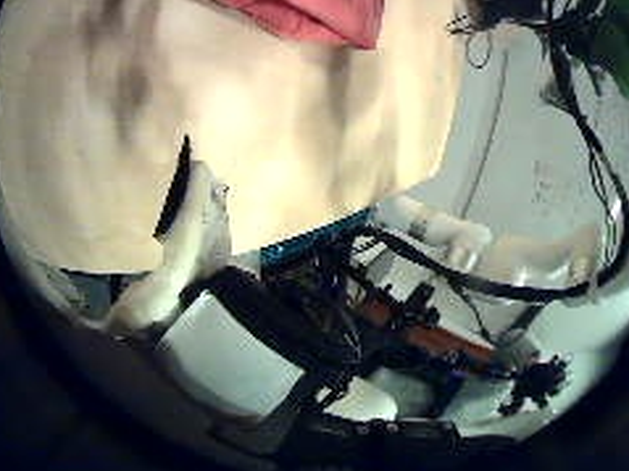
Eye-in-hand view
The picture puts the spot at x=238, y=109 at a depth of 6.6 in.
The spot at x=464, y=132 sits 33.7 in from the camera.
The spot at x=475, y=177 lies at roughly 37.4 in from the camera.
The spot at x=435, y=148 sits 22.6 in from the camera.
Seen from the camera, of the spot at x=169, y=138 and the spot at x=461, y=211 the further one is the spot at x=461, y=211.
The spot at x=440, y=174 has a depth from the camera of 43.2 in.
